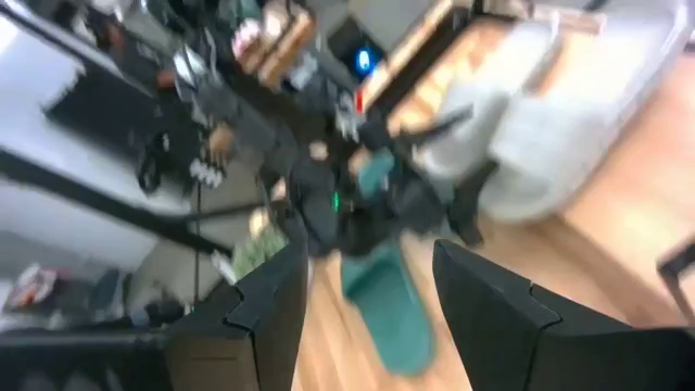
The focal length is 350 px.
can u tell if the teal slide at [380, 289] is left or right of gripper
right

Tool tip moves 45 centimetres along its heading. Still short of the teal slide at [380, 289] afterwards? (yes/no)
no

